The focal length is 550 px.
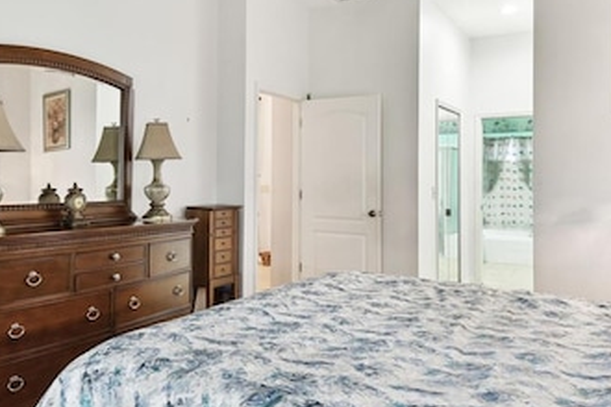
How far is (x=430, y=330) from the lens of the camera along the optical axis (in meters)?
1.82

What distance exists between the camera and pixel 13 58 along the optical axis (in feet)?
9.53

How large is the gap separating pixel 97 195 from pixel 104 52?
0.96 metres

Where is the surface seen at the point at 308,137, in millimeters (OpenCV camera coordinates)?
(13, -635, 5318)

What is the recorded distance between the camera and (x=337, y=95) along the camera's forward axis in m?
5.23

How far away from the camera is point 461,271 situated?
21.5 feet

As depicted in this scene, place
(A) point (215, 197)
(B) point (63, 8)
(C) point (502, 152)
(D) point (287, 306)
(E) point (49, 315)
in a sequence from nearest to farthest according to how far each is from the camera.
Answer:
(D) point (287, 306) < (E) point (49, 315) < (B) point (63, 8) < (A) point (215, 197) < (C) point (502, 152)

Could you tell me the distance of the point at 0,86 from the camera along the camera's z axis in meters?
2.87

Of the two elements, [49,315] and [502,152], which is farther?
[502,152]

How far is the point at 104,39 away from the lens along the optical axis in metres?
3.59

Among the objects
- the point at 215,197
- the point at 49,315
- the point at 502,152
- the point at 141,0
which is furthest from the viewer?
the point at 502,152

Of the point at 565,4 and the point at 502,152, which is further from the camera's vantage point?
the point at 502,152

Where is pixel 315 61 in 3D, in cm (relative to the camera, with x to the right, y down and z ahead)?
(9, -138, 536)

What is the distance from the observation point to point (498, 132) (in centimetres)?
692

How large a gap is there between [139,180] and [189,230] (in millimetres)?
654

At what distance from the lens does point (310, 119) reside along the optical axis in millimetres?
5304

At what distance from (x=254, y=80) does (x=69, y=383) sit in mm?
3571

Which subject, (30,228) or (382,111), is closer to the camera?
(30,228)

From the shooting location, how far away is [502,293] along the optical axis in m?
2.43

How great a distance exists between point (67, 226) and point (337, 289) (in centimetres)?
171

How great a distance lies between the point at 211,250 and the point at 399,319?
8.37 feet

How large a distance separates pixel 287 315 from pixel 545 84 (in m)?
2.90

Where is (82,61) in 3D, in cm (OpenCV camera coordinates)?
(-141, -89, 335)
